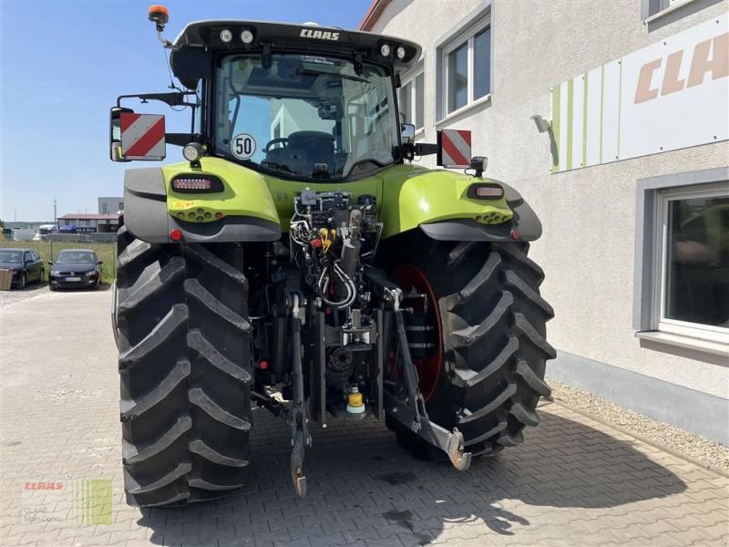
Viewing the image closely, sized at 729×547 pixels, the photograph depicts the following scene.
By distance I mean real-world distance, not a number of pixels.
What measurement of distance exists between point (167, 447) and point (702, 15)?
4758 mm

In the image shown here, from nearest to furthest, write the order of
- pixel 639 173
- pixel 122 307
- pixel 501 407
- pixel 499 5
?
pixel 122 307 < pixel 501 407 < pixel 639 173 < pixel 499 5

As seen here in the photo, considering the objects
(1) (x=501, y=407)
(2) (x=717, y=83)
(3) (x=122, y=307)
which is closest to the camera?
(3) (x=122, y=307)

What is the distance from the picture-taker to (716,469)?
13.0ft

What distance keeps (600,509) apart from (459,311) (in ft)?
4.55

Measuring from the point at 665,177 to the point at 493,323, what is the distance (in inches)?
98.7

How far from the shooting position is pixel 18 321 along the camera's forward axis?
1173 centimetres

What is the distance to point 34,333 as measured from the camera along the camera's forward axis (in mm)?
10234

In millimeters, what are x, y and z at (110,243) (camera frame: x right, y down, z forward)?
(-11320, -1321, 26359)

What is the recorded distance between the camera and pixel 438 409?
12.1 ft

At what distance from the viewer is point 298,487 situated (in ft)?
9.29

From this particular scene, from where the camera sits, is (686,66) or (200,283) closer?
(200,283)

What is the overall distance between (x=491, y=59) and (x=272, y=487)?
20.0ft

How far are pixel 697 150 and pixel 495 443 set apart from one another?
111 inches

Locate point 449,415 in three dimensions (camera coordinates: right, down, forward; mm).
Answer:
(512, 852, 3553)

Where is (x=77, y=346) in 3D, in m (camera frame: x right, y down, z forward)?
(-4.35, 1.11, 8.97)

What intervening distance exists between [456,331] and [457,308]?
133 millimetres

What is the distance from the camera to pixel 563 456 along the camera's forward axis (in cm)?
420

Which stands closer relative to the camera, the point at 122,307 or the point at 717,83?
the point at 122,307

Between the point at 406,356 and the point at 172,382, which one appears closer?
the point at 172,382

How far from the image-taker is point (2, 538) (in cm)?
308

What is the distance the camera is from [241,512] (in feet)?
10.8

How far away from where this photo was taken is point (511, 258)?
11.8ft
